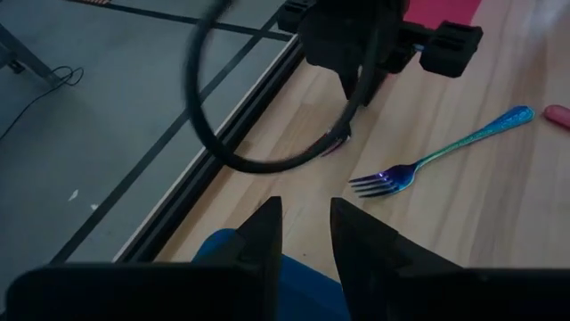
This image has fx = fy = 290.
dist the point at (x=391, y=185) to the point at (x=138, y=81) (mm)	2051
viewer distance to the point at (x=138, y=81) (mm)	1912
distance from camera to the point at (x=288, y=176) (mm)	300
the point at (x=249, y=103) → the point at (x=288, y=176) length (mm)	108
distance from the point at (x=173, y=74) to the point at (x=133, y=228) (mm)	1064
farther item, the point at (x=513, y=129) vs the point at (x=173, y=74)	point at (x=173, y=74)
